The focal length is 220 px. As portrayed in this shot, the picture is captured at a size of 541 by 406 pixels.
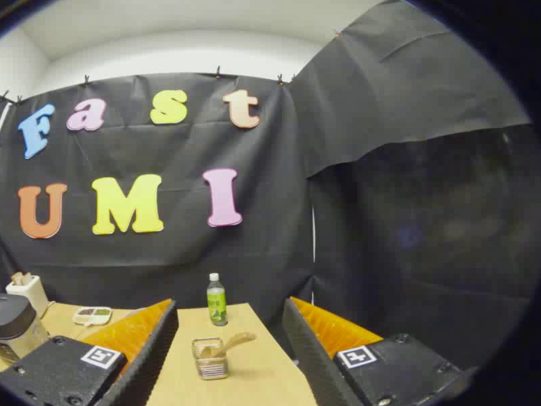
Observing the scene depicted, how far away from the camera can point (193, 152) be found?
3.138 ft

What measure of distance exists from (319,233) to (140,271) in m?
0.872

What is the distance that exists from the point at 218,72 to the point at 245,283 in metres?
1.341

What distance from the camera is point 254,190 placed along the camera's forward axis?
1.028m

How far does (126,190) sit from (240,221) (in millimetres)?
565

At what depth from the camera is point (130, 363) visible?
0.049 meters

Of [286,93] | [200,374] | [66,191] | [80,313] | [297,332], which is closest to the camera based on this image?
[297,332]

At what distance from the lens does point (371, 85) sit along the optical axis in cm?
65.4

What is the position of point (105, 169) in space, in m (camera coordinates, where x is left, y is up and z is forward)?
(0.748, 0.199, 0.777)

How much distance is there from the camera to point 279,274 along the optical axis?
1002mm

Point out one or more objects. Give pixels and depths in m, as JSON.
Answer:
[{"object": "chopstick holder", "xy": [208, 361], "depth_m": 0.321}]

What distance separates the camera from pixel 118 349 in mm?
55

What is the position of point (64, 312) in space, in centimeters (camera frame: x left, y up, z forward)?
(81.5, -50.4, 45.7)

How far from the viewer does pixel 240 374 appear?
13.66 inches

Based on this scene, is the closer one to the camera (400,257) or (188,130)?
(400,257)

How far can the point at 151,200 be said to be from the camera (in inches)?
33.90

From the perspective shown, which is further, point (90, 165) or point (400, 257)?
point (90, 165)

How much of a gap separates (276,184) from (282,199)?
91 millimetres
